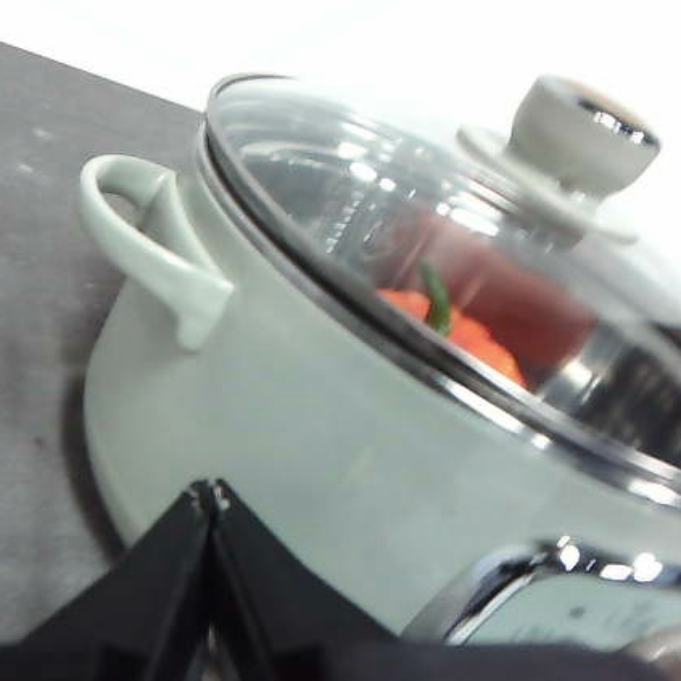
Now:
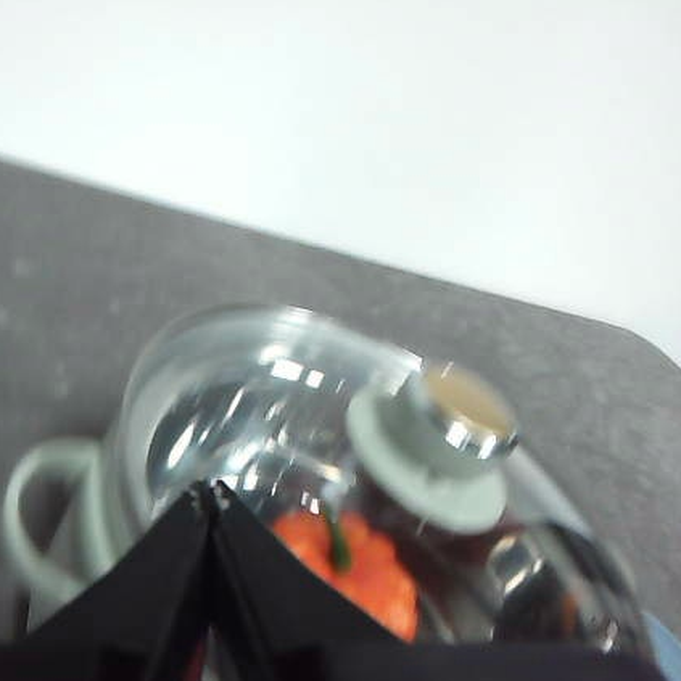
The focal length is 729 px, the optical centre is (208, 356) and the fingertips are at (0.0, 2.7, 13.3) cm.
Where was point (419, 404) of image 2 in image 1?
[560, 90]
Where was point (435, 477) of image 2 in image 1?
[567, 188]
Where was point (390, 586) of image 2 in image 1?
[491, 358]
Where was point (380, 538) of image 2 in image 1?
[473, 322]
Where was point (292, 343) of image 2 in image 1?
[364, 141]
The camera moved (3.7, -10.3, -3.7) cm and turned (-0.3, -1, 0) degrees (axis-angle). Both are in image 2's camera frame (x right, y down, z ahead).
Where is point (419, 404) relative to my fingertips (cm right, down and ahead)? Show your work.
In image 1: (560, 90)
Lens distortion: small
Without the rotation = (560, 90) rotated by (0.3, 1, 0) degrees = (577, 83)
Disparity in y = 83 - 404 = -321 px
Pixels from centre = 83 - 356 = -273 px
Depth = (focal length * move down - pixels from centre * move ahead) / disparity = (729 * (-10.3) - (-273) * (-3.7)) / (-321) = (-7508.7 - 1010.1) / (-321) = -8518.8 / (-321) = 26.5 cm
Right of the camera = (x - centre x) * depth / focal length = (419 - 208) * 26.5 / 729 = 7.7 cm
Down from the camera = (y - centre y) * depth / focal length = (404 - 356) * 26.5 / 729 = 1.7 cm
Offset = (right, down, depth) - fingertips = (7.7, 1.7, 26.5) - (0.0, 2.7, 13.3) = (7.7, -1.0, 13.2) cm
Between the fingers? no
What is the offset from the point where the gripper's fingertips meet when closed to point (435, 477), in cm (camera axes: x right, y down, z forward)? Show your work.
In image 1: (567, 188)
Lens distortion: small
Without the rotation = (567, 188) rotated by (0.3, 1, 0) degrees = (583, 182)
Disparity in y = 182 - 477 = -295 px
Pixels from centre = 182 - 356 = -174 px
Depth = (focal length * move down - pixels from centre * move ahead) / disparity = (729 * (-10.3) - (-174) * (-3.7)) / (-295) = (-7508.7 - 643.8) / (-295) = -8152.5 / (-295) = 27.6 cm
Right of the camera = (x - centre x) * depth / focal length = (435 - 208) * 27.6 / 729 = 8.6 cm
Down from the camera = (y - centre y) * depth / focal length = (477 - 356) * 27.6 / 729 = 4.6 cm
Offset = (right, down, depth) - fingertips = (8.6, 4.6, 27.6) - (0.0, 2.7, 13.3) = (8.6, 1.9, 14.3) cm
Between the fingers? no
